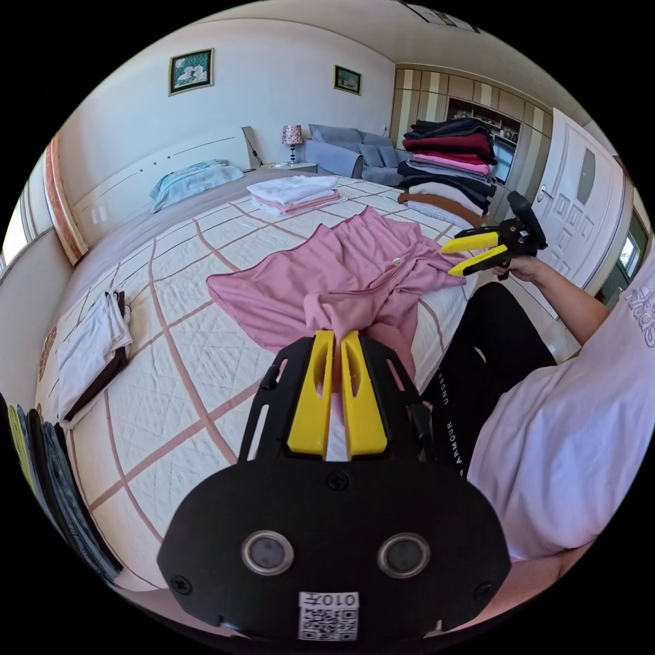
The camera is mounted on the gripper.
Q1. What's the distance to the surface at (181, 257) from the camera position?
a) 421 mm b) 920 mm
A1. a

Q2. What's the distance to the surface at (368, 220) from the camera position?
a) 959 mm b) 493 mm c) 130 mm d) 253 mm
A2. b

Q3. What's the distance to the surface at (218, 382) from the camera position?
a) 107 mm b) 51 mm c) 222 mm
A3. c

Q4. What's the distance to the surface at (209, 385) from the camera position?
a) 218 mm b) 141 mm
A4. a

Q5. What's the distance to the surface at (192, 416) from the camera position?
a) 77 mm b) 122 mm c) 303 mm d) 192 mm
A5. d

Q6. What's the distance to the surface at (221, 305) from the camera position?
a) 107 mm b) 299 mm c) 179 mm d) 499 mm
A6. b

